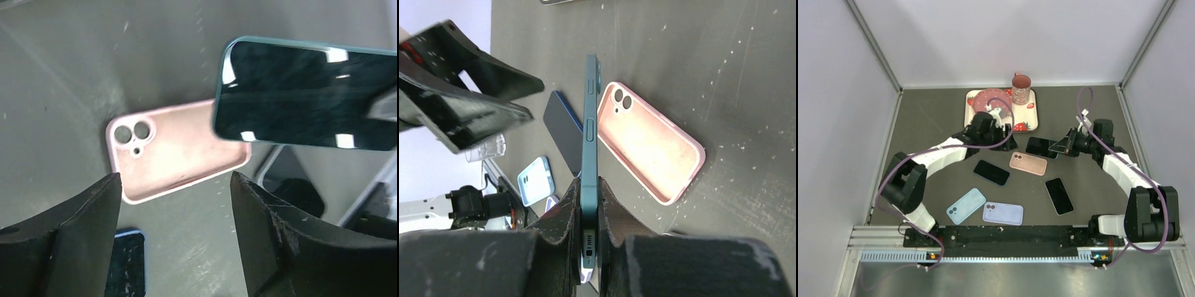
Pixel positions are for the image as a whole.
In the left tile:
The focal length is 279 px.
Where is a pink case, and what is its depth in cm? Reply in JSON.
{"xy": [176, 150], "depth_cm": 26.8}
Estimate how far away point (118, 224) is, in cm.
24.3
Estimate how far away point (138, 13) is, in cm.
23.9
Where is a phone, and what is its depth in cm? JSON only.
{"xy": [308, 94], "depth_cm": 18.2}
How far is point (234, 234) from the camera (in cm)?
31.6
